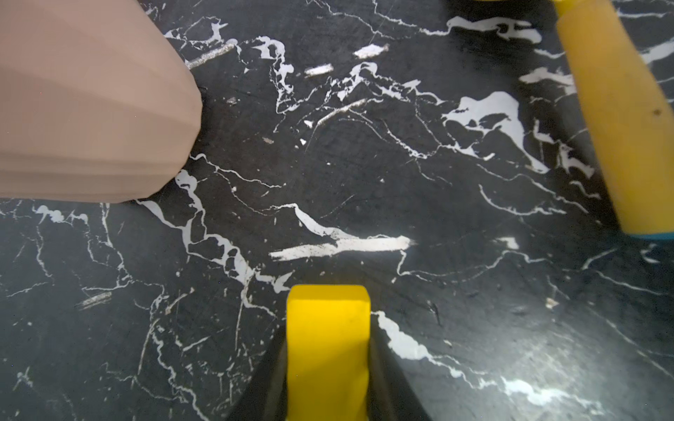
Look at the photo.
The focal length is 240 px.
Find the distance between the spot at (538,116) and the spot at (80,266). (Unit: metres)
Best guess: 0.296 m.
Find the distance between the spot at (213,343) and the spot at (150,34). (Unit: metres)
Best guess: 0.160 m.
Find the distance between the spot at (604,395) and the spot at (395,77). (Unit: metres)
Best guess: 0.175 m.
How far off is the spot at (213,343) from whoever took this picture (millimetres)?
About 134 mm.
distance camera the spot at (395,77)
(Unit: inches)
Roughly 5.7 in from the viewpoint.
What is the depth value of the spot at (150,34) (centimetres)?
It's about 11.8 cm away.
